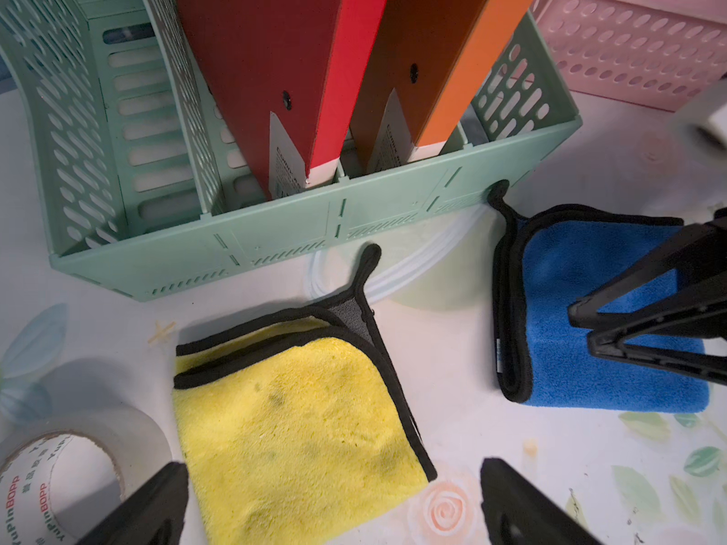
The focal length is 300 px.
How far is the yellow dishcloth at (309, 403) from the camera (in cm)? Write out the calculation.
Actual span ~ 15.4 cm
Endpoints: (179, 436), (398, 381)
Apparent span = sqrt((398 - 179)**2 + (436 - 381)**2) = 226 px
Distance = focal length * actual span / apparent span = 300 * 15.4 / 226 = 20.4 cm
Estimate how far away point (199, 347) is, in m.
0.23
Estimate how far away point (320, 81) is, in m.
0.12
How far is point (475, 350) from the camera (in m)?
0.26
